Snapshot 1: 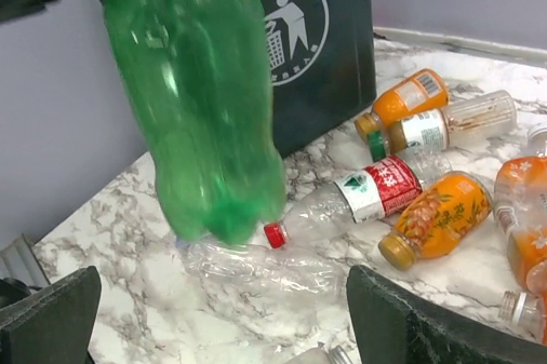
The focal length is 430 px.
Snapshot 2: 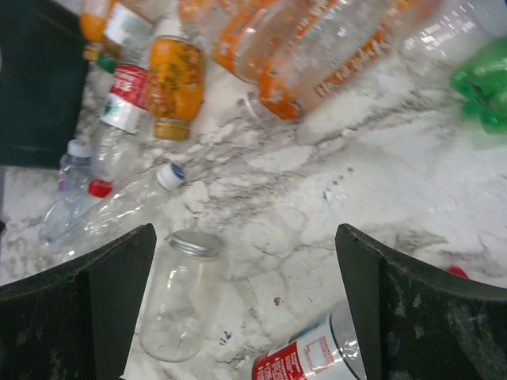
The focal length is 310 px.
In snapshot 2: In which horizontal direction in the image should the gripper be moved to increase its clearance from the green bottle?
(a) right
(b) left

b

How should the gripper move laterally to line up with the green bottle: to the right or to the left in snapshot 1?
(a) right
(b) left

b

